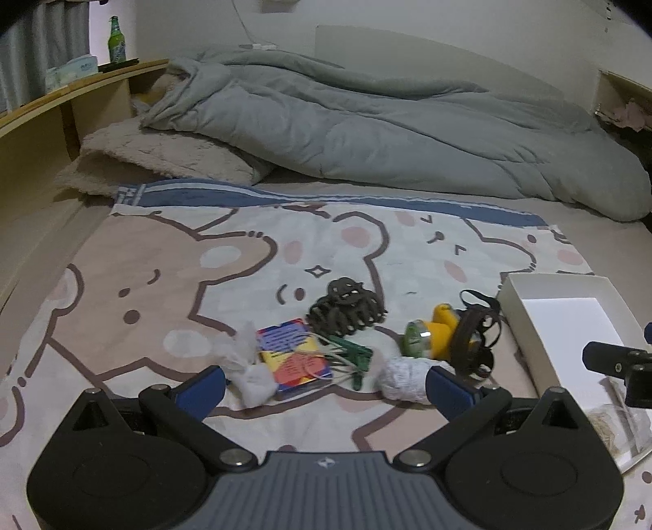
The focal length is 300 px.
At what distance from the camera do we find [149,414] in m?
0.078

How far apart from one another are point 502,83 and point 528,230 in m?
0.830

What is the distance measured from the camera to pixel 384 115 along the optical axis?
2.141 feet

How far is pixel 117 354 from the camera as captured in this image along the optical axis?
11.46 inches

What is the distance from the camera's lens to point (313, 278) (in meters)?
0.423

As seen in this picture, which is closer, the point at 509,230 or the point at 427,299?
the point at 427,299

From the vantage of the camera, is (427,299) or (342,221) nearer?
(427,299)

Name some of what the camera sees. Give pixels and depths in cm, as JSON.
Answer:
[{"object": "brown hair clip", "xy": [347, 312], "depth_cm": 34.1}, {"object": "colorful card pack", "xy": [295, 354], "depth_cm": 31.6}, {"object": "bear blanket", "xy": [171, 260], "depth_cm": 42.4}, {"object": "white ball", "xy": [405, 380], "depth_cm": 27.4}]

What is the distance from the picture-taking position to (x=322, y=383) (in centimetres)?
30.4

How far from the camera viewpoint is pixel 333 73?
70.6cm

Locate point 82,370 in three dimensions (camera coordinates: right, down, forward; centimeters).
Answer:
(-28.0, 8.4, 26.0)

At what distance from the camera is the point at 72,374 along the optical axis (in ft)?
0.823

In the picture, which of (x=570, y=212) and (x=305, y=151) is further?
(x=570, y=212)

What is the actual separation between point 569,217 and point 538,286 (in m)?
0.513

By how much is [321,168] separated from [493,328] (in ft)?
1.573

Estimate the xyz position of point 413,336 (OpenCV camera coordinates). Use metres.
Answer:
(0.095, 0.042, 0.321)

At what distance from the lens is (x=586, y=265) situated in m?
0.445

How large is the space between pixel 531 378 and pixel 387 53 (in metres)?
1.109
